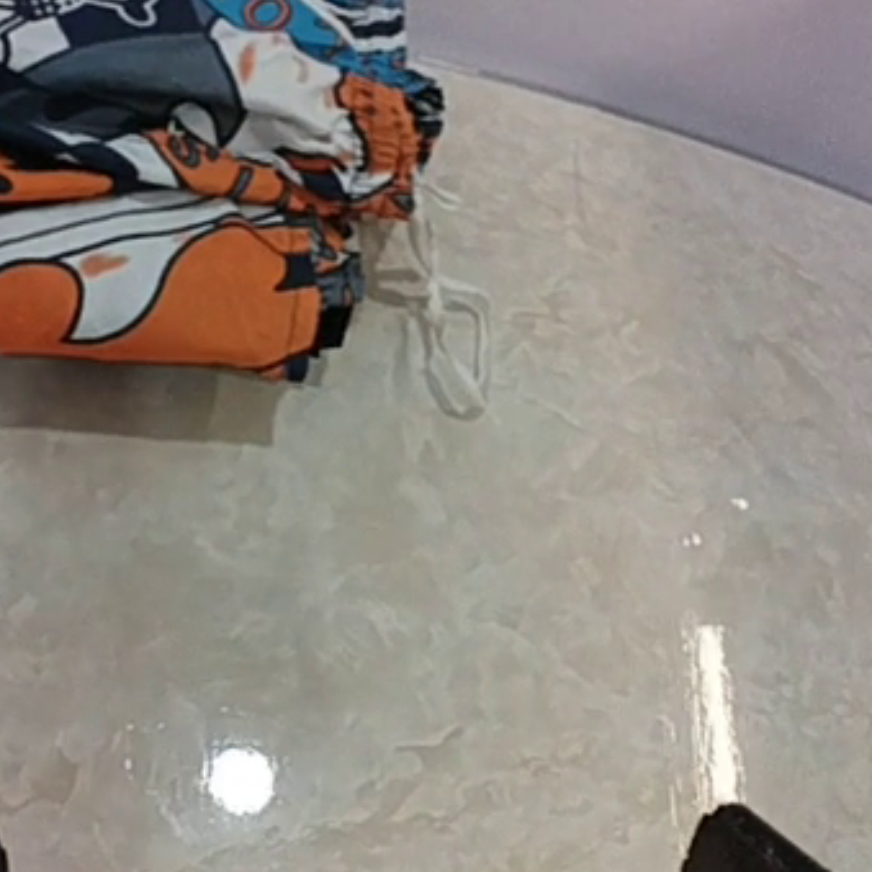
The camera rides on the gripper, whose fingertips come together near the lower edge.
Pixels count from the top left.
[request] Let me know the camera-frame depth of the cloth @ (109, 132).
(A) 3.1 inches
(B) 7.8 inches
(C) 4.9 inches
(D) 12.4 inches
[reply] D
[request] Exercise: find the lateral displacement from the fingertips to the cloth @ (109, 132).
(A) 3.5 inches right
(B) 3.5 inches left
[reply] B
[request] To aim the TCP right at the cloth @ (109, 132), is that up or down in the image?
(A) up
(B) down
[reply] A
